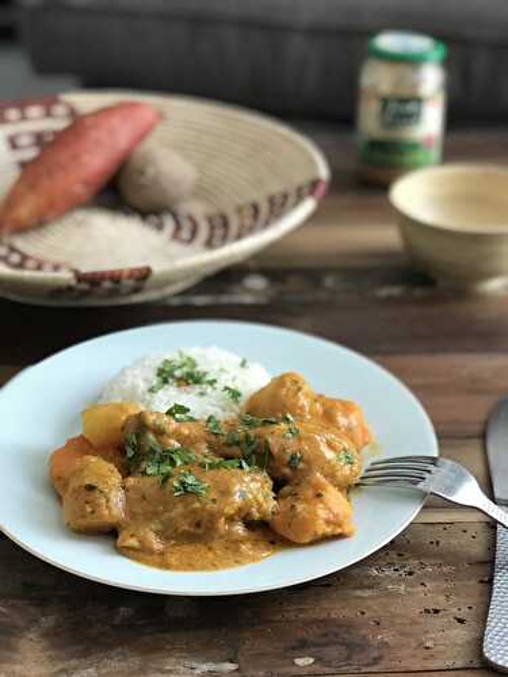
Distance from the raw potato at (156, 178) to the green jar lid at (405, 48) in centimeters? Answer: 25 centimetres
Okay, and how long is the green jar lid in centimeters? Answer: 7 centimetres
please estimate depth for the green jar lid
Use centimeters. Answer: 134 centimetres
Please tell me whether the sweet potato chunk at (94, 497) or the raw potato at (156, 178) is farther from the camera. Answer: The raw potato
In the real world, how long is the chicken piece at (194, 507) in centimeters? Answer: 8 centimetres
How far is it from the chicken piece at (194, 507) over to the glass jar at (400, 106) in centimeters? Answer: 57 centimetres
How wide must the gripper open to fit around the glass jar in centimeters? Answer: 7 centimetres
